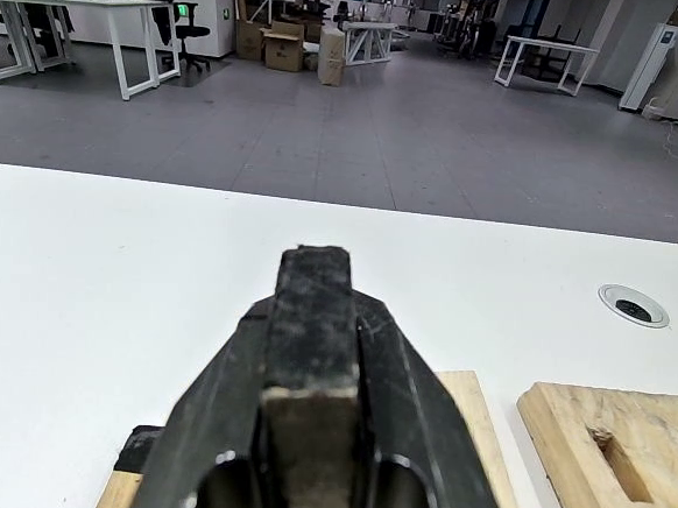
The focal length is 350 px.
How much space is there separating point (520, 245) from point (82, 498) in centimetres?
42.2

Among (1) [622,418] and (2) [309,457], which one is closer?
(2) [309,457]

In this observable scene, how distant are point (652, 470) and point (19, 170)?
0.591 meters

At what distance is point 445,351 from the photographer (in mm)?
256

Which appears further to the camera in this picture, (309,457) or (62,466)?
(62,466)

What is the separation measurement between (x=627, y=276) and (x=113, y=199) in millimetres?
538

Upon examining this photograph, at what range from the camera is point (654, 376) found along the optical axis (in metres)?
0.263

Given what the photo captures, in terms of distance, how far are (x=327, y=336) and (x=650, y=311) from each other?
397mm

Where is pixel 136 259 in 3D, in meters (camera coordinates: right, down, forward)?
(-0.171, 0.005, 0.294)

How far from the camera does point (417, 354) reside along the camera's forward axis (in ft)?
0.226

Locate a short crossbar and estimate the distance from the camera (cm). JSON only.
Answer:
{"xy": [310, 438], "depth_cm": 5.7}

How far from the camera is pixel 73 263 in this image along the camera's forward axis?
0.917 ft

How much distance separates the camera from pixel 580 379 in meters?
0.252

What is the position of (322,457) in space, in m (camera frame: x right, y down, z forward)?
(-0.003, 0.036, 0.059)

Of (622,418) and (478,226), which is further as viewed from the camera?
(478,226)

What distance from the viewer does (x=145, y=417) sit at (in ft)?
0.609

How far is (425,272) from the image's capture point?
335 millimetres

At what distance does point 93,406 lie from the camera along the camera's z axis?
187mm
